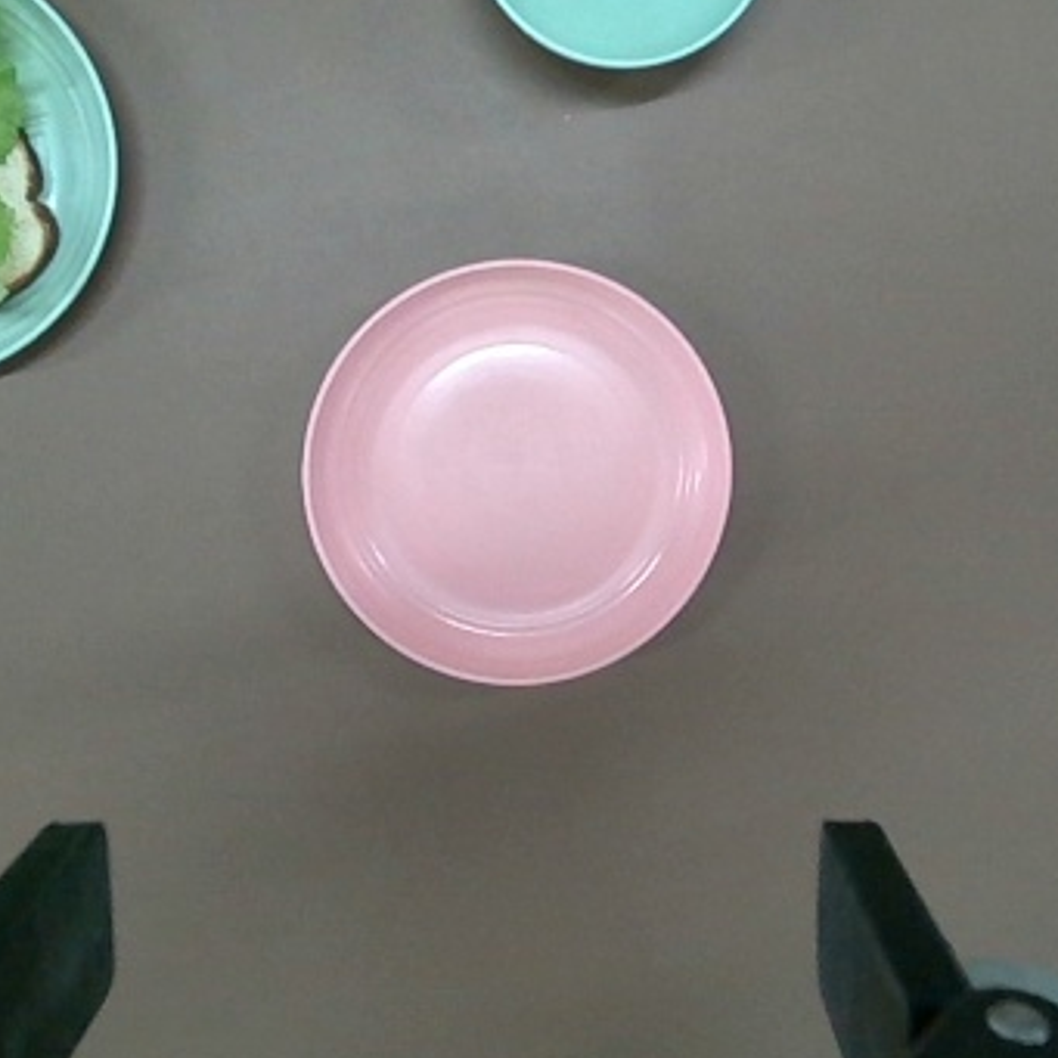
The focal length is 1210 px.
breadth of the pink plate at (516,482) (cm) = 19.6
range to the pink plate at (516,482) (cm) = 57.2
